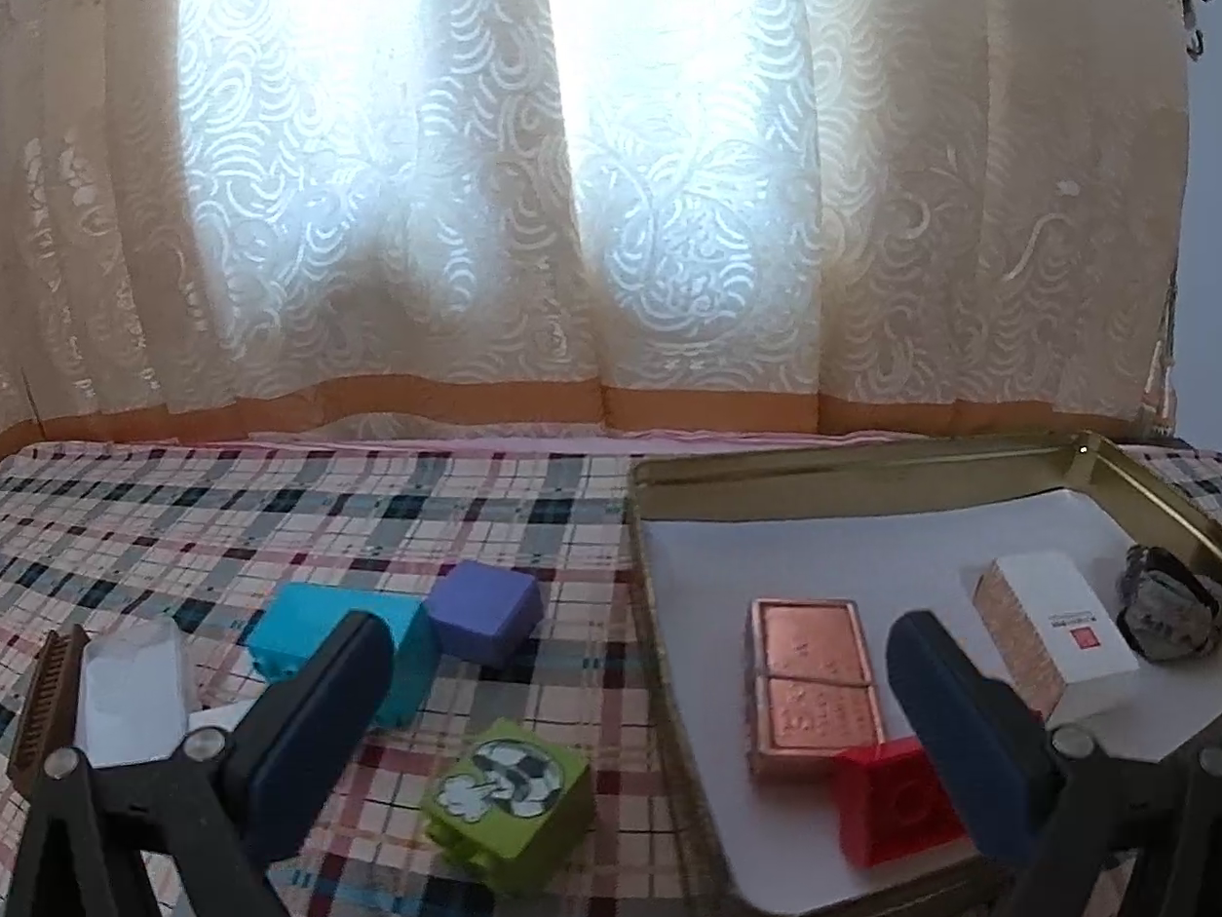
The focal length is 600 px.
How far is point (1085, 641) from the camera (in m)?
0.167
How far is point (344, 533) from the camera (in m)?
0.290
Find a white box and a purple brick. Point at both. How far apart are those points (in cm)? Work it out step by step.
White box: pixel (1058, 638), depth ~ 17.1 cm
Purple brick: pixel (485, 609), depth ~ 21.6 cm
Gap across the image ~ 21.3 cm
Depth gap = 21.6 - 17.1 = 4.5 cm
Distance = sqrt(gap across the image**2 + depth gap**2) = sqrt(21.3**2 + 4.5**2) = 21.8 cm
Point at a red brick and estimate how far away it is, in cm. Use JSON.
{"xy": [899, 802], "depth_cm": 13.0}
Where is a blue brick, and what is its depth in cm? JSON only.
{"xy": [308, 613], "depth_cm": 19.2}
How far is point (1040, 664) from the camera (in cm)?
17.1
